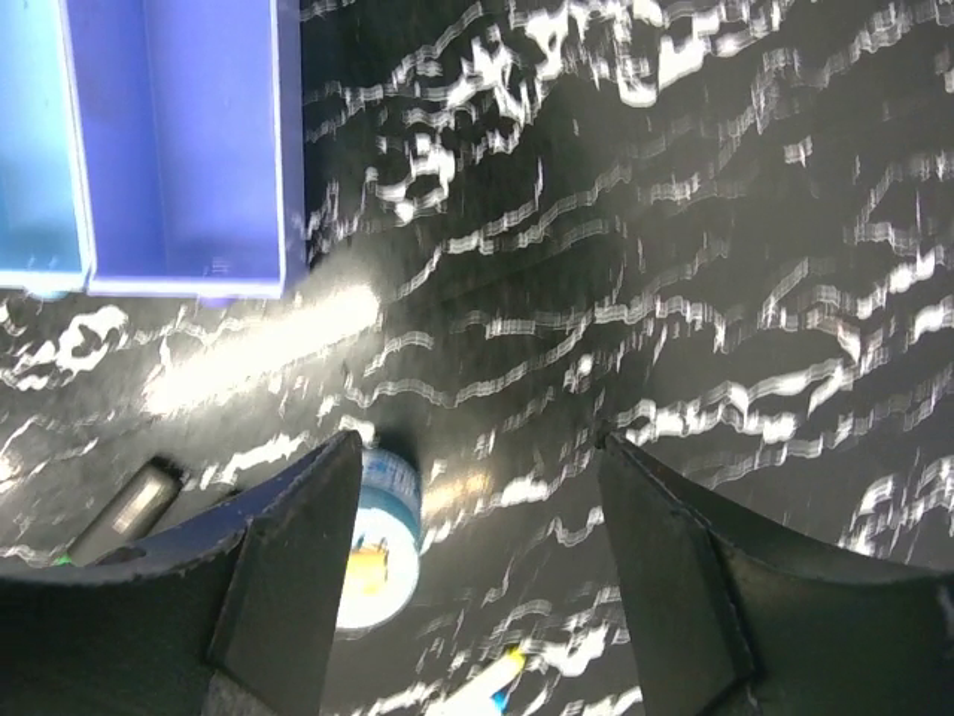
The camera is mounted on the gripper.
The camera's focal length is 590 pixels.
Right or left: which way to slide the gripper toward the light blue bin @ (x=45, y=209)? left
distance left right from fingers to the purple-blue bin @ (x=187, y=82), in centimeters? 13.9cm to the left
